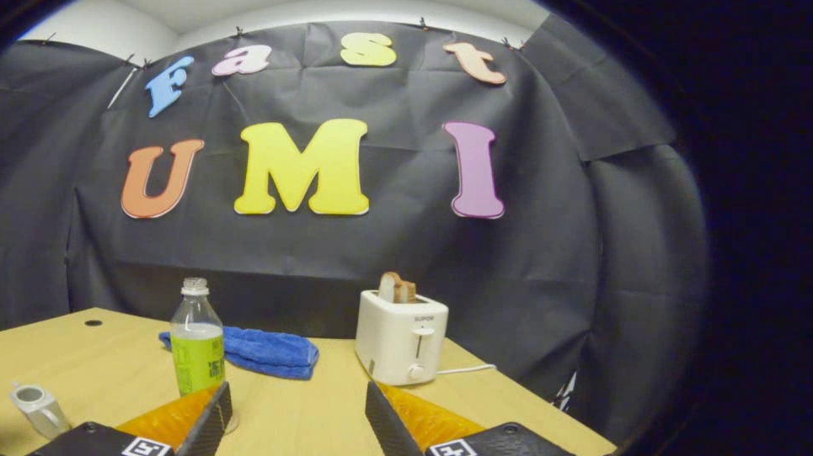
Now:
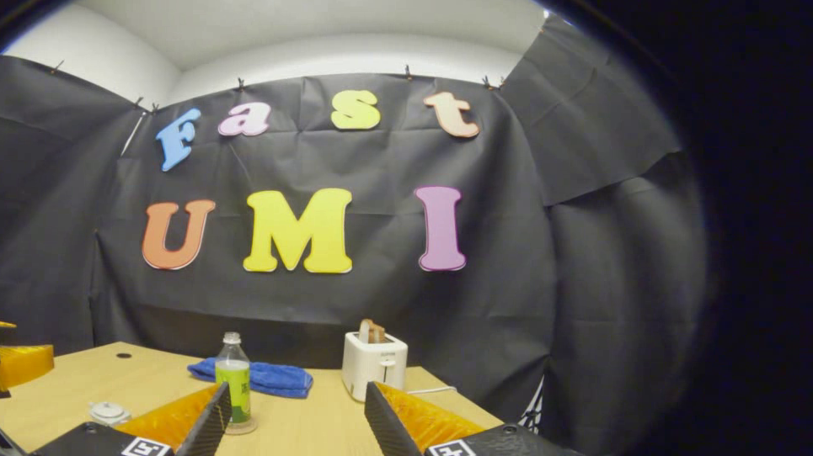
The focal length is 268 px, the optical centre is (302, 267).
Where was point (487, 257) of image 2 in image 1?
[524, 211]
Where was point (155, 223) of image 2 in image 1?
[136, 169]
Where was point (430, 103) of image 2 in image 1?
[450, 49]
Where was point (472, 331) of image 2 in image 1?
[509, 295]
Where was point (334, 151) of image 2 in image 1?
[344, 85]
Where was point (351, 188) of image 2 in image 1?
[366, 119]
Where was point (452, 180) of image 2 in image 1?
[483, 121]
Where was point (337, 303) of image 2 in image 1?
[351, 252]
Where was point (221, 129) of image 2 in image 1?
[216, 71]
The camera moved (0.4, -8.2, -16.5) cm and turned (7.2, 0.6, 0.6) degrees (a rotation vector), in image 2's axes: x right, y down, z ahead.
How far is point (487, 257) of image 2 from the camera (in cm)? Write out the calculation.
Same point in image 1: (524, 211)
Lens distortion: too large to triangulate
Estimated depth ~ 70.3 cm
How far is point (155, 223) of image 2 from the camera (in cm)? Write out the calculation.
Same point in image 1: (136, 169)
Lens distortion: too large to triangulate
Estimated depth ~ 94.2 cm
